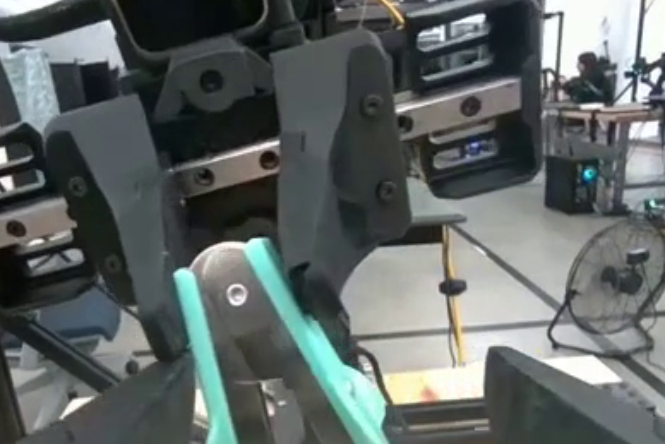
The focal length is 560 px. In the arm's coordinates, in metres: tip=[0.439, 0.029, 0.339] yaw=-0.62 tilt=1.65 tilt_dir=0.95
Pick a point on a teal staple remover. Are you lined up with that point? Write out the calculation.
Teal staple remover: pixel (263, 393)
Going straight down, the gripper lands at: (345, 369)
Gap right in the picture ≈ -0.016 m
Gap up in the picture ≈ -0.003 m
Picture right, in the arm's axes = (cos(yaw), sin(yaw)) = (cos(-0.62), sin(-0.62)) = (0.814, -0.581)
Picture up, in the arm's axes = (-sin(yaw), cos(yaw)) = (0.581, 0.814)
Move = gap right * picture right + gap up * picture up = -0.016 * (0.814, -0.581) + (-0.003) * (0.581, 0.814) = (-0.015, 0.007) m
Goal = tip + move = (0.439, 0.029) + (-0.015, 0.007) = (0.424, 0.036) m
Length of the move = sqrt((-0.015)^2 + 0.007^2) = 0.017 m
Lined up (within 0.02 m)? 0.017 < 0.02, so yes
